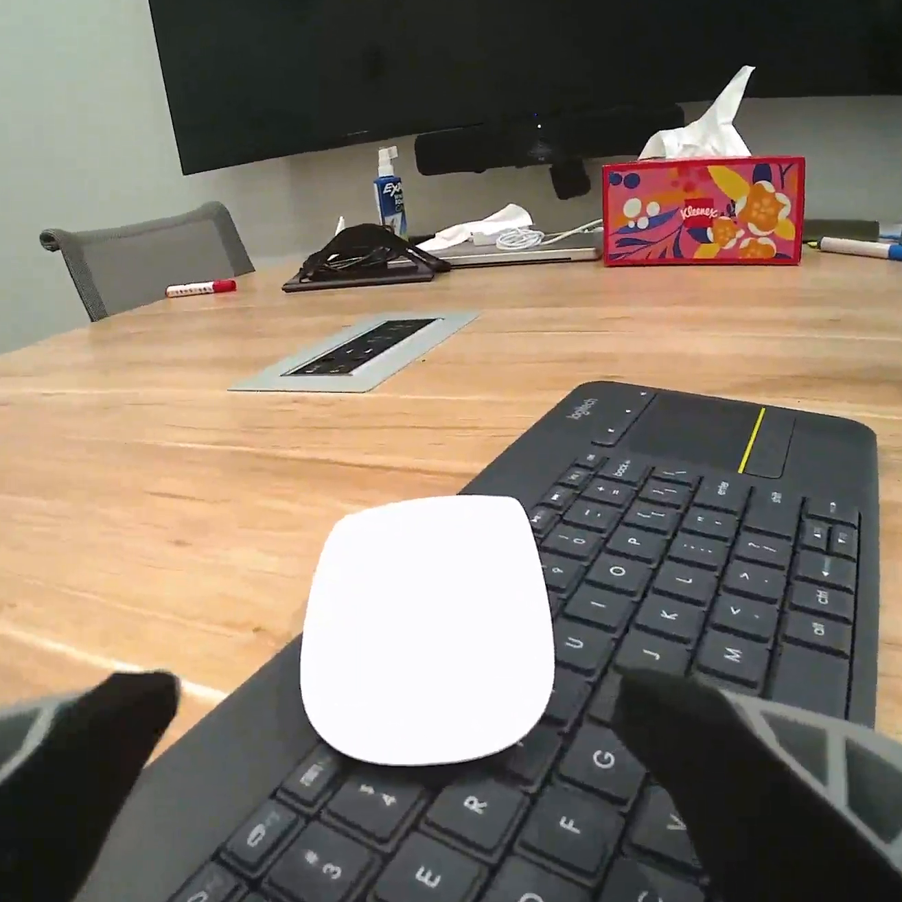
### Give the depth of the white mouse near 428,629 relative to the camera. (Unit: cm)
About 16.7 cm.

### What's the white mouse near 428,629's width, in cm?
About 6.2 cm.

